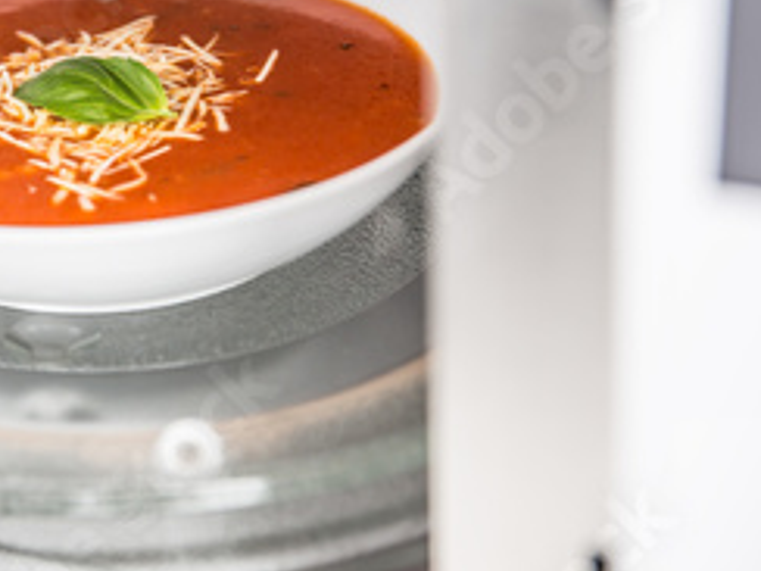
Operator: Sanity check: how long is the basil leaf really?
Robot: ~0.047 m
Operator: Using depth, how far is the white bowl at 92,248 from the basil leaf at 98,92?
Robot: ~0.106 m
